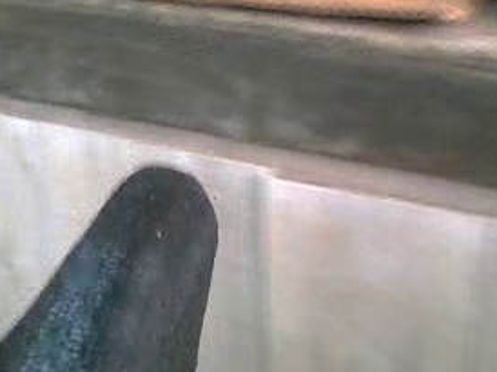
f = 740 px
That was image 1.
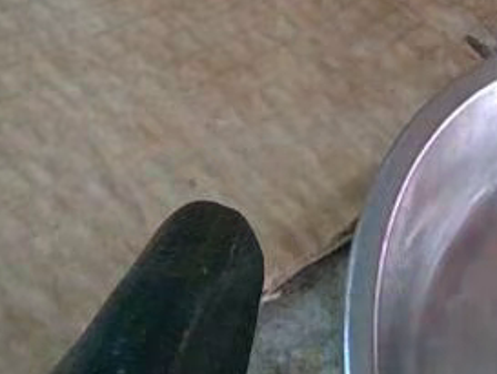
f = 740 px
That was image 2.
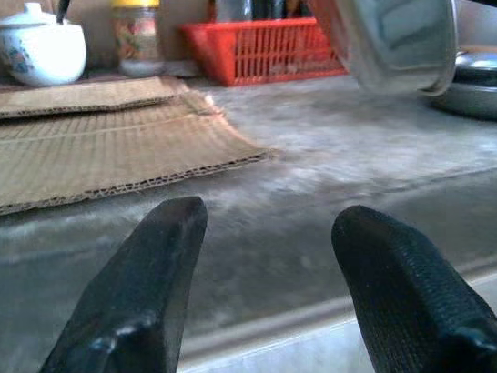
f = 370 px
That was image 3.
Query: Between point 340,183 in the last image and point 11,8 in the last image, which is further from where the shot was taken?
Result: I think point 11,8 in the last image.
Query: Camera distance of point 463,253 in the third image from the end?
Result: Close to 430 millimeters.
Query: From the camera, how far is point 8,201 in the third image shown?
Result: Approximately 188 millimeters.
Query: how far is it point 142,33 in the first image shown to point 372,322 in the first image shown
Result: Roughly 238 millimeters.
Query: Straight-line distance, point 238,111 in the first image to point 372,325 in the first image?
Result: Best guess: 165 millimeters.
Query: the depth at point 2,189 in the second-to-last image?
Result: Looks like 137 millimeters.
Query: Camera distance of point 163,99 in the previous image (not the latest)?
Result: Looks like 155 millimeters.
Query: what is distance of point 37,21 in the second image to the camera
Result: About 162 millimeters.
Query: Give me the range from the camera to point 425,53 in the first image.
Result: Roughly 399 millimeters from the viewpoint.
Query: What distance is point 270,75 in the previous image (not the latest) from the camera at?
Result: Estimated at 163 millimeters.
